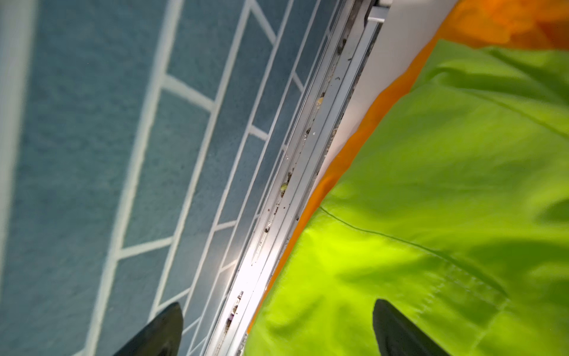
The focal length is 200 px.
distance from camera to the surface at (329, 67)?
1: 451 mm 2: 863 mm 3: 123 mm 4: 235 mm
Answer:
4
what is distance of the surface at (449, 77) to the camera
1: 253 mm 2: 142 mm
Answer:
2
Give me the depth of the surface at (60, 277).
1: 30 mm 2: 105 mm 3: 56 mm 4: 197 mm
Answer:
2
